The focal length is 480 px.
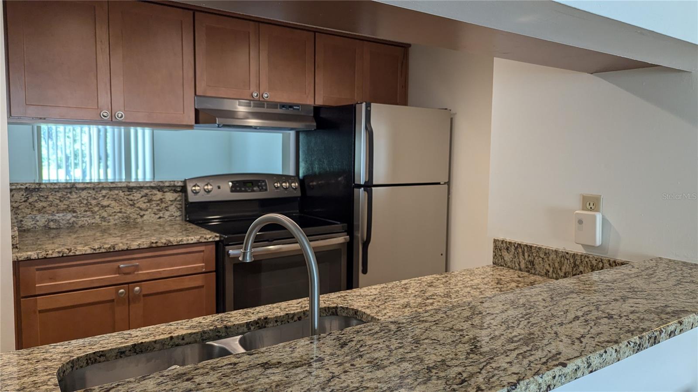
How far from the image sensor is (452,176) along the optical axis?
10.7 feet

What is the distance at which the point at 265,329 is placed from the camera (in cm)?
121

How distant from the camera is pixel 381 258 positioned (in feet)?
9.77

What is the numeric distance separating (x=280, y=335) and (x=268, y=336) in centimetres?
3

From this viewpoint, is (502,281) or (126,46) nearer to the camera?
(502,281)

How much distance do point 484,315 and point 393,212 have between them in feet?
6.91

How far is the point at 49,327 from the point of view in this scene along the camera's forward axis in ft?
6.96

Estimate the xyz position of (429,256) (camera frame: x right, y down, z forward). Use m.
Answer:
(0.55, 0.41, 3.21)

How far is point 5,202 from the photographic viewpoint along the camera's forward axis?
1.77 m

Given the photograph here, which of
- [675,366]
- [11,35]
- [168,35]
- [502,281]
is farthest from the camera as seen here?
[168,35]

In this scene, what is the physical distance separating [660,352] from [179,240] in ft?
6.61

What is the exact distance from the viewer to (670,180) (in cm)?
134

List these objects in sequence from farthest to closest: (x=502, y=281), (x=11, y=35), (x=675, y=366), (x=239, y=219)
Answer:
(x=239, y=219) > (x=11, y=35) > (x=502, y=281) > (x=675, y=366)

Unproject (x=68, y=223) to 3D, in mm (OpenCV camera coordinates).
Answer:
(-1553, 150, 2633)

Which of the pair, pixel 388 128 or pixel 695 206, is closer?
pixel 695 206

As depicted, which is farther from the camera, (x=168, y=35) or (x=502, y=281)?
(x=168, y=35)

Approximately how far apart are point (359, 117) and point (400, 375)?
2.33m

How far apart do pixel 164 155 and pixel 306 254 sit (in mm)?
3779

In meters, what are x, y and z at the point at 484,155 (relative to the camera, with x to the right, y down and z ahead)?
(0.86, -0.26, 3.01)

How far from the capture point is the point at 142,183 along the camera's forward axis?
281cm

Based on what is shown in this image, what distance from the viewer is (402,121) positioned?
297cm

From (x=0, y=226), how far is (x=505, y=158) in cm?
186

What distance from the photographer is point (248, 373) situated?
25.6 inches
